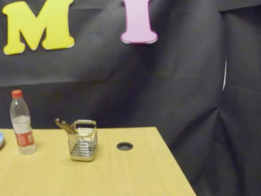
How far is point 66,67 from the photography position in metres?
0.83

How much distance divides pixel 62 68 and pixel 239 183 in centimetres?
104.7

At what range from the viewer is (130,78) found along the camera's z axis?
0.88 m

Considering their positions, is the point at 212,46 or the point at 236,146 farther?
the point at 212,46

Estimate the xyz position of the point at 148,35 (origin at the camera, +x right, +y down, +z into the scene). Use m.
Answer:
(0.087, -0.331, 0.830)

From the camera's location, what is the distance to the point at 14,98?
495mm

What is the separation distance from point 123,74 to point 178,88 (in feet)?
0.90

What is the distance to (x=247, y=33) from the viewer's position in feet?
2.23

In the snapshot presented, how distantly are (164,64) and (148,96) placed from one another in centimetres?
18.9

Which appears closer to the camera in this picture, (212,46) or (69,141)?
(69,141)

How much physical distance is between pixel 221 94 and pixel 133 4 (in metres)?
0.66

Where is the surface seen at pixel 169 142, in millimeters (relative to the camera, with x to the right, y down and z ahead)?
(210, 266, 961)

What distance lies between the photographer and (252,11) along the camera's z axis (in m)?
0.60

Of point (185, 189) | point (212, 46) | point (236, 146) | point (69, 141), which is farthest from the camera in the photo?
point (212, 46)

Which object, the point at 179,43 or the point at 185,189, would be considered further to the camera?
the point at 179,43

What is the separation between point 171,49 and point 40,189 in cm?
82.7

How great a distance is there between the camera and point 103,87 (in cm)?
87.6

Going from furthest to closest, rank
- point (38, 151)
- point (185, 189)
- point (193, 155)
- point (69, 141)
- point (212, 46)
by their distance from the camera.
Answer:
point (193, 155)
point (212, 46)
point (38, 151)
point (69, 141)
point (185, 189)

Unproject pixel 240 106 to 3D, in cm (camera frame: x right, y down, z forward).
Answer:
(50.6, 3.2, 76.0)

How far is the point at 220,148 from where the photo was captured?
874 millimetres

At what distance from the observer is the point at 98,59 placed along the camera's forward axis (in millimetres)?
838

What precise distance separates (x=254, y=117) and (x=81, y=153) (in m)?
0.70

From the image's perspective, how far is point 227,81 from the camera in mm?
847
